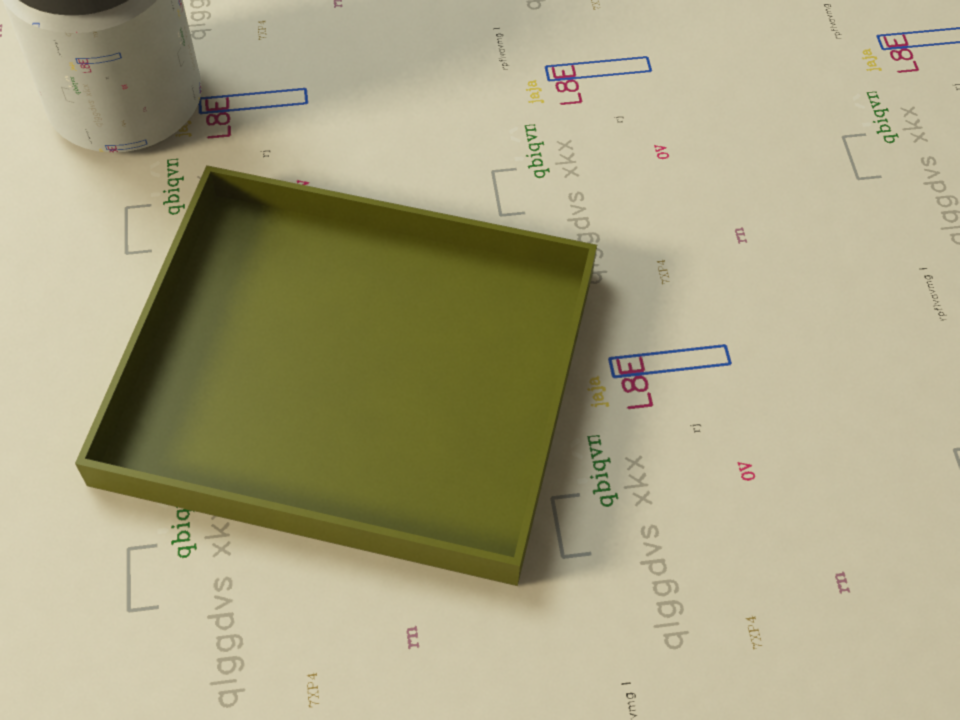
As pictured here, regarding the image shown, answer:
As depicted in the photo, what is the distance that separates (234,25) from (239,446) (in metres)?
0.239

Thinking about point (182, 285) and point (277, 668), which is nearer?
point (277, 668)

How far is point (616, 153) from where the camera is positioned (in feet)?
2.102

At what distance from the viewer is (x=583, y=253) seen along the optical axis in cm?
59.1

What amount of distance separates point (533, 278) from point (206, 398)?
0.495ft

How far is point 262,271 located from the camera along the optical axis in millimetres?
599

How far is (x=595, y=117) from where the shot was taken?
65.2 cm

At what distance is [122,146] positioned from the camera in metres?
0.625

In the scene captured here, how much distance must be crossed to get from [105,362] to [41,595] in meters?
0.105

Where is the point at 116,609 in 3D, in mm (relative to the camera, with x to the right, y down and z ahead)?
(-139, 96, 521)

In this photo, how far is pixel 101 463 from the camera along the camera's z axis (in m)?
0.530

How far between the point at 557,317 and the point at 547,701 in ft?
0.552

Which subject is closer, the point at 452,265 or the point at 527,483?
the point at 527,483

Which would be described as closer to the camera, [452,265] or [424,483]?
[424,483]

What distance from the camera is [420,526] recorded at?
21.17 inches

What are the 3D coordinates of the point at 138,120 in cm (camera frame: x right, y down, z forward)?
(-15.4, -10.8, 61.5)

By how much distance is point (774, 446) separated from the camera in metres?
0.562
